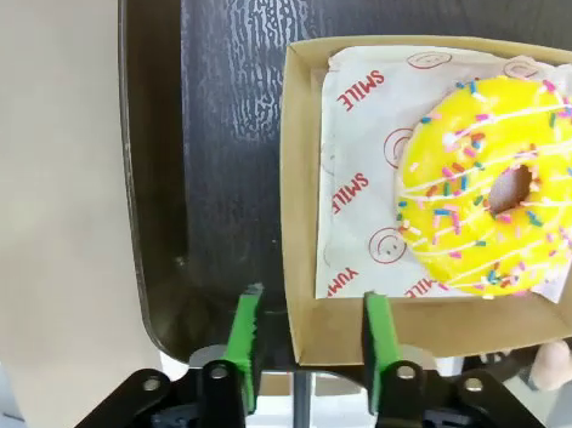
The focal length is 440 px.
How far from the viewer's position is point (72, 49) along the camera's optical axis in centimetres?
36.7

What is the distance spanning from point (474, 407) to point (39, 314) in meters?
0.508

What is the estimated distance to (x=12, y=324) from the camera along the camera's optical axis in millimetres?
467

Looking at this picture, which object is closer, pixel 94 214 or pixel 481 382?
pixel 481 382

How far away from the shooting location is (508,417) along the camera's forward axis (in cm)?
8.6

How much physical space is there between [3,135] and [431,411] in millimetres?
462

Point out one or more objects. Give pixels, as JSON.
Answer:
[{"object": "brown paper carton", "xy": [305, 215]}]

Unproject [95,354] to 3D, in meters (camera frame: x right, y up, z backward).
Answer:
(-0.230, -0.170, -0.482)

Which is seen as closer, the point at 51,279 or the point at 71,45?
the point at 71,45

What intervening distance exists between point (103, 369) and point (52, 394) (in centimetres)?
10.9

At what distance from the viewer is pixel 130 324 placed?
1.529 feet

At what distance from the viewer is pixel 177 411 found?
0.323ft

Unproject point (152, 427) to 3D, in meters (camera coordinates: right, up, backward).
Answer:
(-0.033, -0.052, -0.096)

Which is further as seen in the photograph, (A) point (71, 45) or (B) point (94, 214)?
(B) point (94, 214)

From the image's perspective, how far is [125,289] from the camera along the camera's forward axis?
451 millimetres

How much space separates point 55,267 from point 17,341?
0.140m

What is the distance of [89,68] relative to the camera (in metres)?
0.374

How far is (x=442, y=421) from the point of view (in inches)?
3.79
